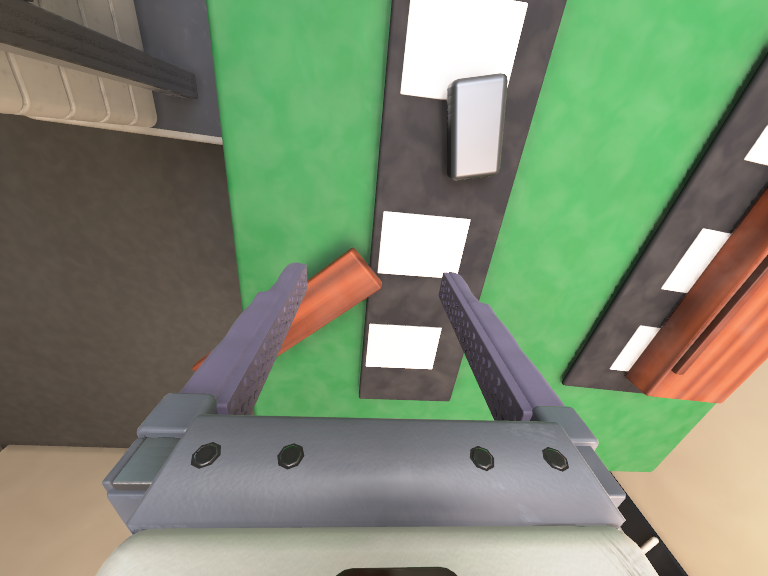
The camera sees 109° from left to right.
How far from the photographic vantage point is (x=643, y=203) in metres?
0.398

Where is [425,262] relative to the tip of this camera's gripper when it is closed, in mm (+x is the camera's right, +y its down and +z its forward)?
(66, -32, 234)

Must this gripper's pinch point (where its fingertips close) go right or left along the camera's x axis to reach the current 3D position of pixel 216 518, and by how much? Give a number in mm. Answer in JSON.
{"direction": "left", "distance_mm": 20}

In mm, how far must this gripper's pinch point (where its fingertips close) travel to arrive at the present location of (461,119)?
236

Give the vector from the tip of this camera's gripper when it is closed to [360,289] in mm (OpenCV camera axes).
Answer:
(-28, 7, 228)

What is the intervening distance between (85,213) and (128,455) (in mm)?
1489

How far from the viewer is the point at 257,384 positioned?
0.093 meters

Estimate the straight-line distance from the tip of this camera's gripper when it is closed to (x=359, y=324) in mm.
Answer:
309

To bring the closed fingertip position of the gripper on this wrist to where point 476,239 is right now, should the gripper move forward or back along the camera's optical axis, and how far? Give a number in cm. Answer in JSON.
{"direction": "forward", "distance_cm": 22.5}

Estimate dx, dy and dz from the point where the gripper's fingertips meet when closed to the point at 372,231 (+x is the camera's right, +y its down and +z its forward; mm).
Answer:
(-11, -74, 217)

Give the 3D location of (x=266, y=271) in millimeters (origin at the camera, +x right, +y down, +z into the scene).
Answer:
(-177, -25, 416)

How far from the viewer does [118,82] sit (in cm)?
61.1

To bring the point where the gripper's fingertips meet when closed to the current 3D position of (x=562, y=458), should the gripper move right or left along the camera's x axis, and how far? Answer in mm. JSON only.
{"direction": "right", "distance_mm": 41}

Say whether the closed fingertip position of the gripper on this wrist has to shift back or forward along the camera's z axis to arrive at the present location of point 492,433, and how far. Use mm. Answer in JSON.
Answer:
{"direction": "back", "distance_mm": 109}

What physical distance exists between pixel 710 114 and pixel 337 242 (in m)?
0.508

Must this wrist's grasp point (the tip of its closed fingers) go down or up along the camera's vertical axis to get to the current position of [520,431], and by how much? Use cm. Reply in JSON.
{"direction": "down", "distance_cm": 3.6}

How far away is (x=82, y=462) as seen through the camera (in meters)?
1.546

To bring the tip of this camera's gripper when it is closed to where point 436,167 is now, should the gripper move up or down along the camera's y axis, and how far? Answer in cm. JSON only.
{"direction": "up", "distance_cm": 14.7}

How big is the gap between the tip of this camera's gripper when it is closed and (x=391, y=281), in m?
0.249

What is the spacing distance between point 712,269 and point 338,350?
1.965ft
